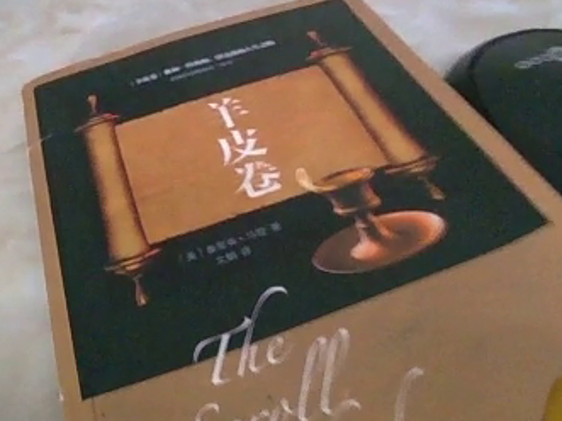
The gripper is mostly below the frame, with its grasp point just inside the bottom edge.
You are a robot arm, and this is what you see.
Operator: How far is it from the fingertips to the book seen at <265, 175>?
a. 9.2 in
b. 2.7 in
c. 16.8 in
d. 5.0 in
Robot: d.
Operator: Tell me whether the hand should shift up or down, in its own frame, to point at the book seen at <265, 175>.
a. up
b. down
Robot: b.
